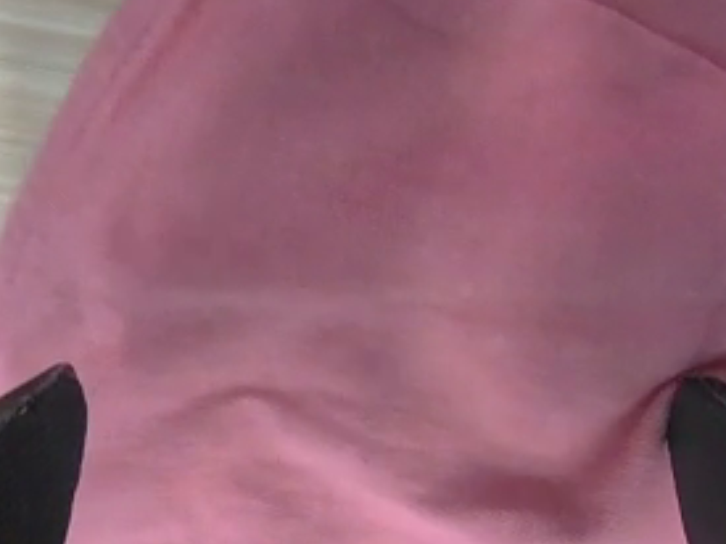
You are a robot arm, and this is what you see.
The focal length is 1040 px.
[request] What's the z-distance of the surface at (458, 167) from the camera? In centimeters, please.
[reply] 14.5 centimeters
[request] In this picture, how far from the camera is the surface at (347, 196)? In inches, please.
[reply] 5.9 inches
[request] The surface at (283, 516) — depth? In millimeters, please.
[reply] 176 millimeters
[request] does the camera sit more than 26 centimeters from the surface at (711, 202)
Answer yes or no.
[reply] no
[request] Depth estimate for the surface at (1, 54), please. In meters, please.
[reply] 0.155 meters
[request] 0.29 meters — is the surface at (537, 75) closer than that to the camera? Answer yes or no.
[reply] yes
